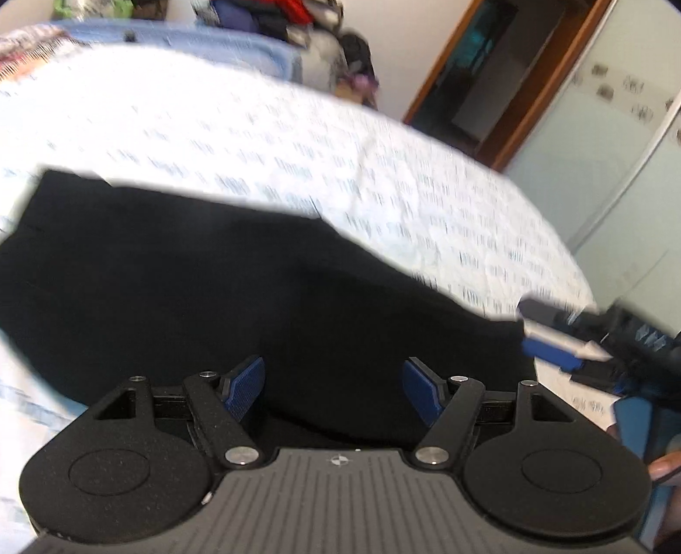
Q1. Verify: the spot at pixel <411, 177> has smaller depth from the camera than the spot at pixel <382, 296>.
A1. No

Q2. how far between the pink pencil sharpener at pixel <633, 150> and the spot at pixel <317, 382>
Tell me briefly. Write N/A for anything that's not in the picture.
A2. N/A

Q3. By what amount is the bed at pixel <299, 137> deeper than the spot at pixel <126, 196>? Answer in a sentence. Write N/A for anything that's not in the picture.
A3. The camera's distance to the bed at pixel <299, 137> is greater than its distance to the spot at pixel <126, 196> by 8.7 in.

Q4. From this vantage point, how far off is the doorway? Answer in a sentence. Write N/A for anything that's not in the picture.
A4. The range from the camera to the doorway is 121.4 in.

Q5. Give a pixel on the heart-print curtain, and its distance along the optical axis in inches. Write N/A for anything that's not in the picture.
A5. N/A

Q6. Guess how far the black pants at pixel <212, 289> is from the lens. Answer in a sentence. Write N/A for anything that's not in the picture.
A6. Looking through the camera, the black pants at pixel <212, 289> are about 8.6 in away.

